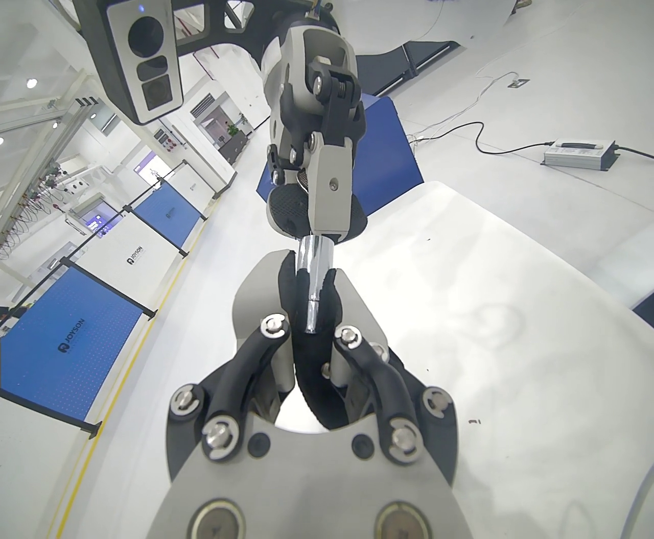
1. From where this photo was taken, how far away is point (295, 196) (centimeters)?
14.8 centimeters
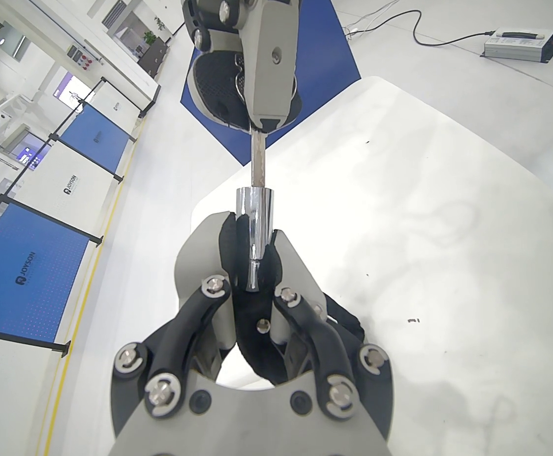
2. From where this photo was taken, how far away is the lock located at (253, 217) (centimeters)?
11.3 centimeters
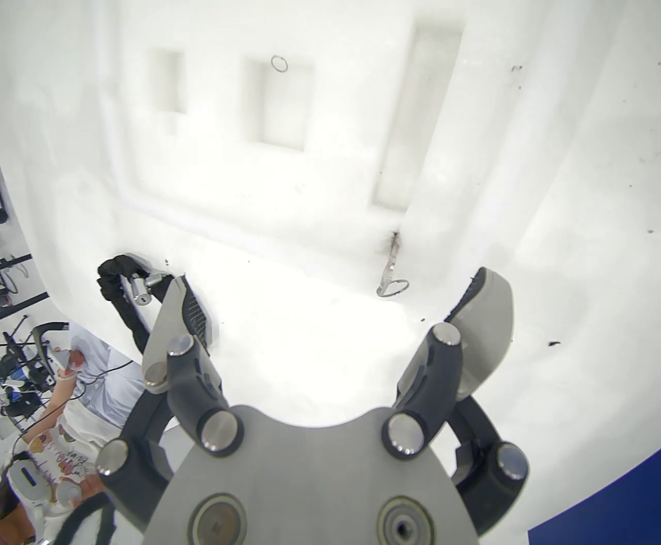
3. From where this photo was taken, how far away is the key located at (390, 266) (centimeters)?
15.7 centimeters
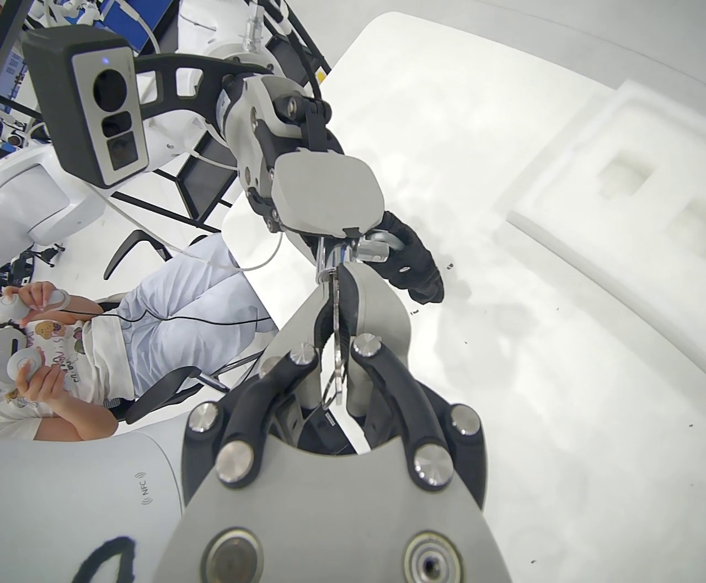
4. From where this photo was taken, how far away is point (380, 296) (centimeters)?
9.7 centimeters
